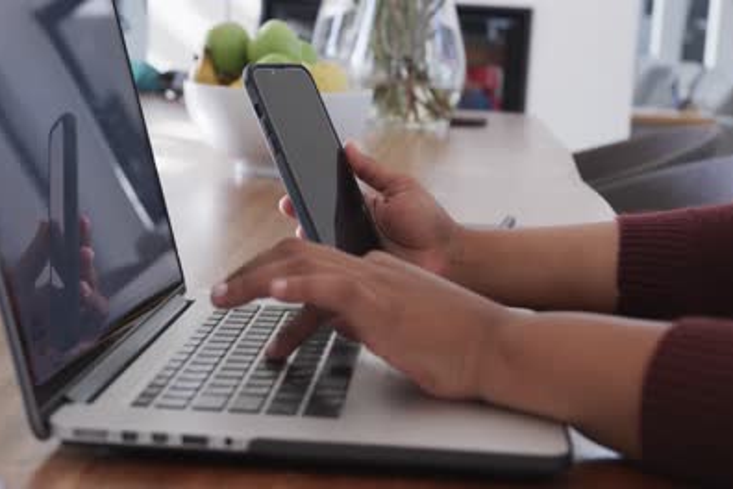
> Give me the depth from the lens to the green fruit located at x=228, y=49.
2.04 metres
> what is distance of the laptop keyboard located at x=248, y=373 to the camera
1.06 metres
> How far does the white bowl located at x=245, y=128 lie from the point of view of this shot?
1.92 metres
